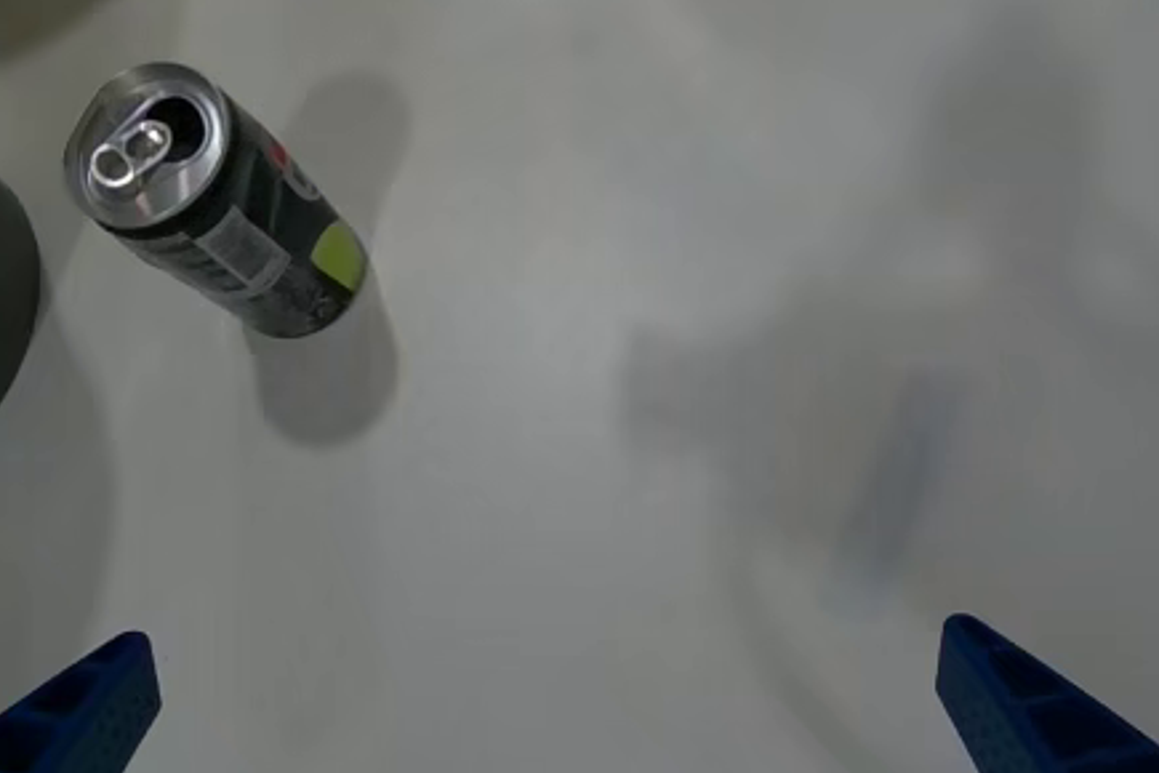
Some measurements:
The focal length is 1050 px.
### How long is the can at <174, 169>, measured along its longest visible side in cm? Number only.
10.9

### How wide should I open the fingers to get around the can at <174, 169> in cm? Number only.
5.3

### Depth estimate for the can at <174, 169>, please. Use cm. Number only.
29.3

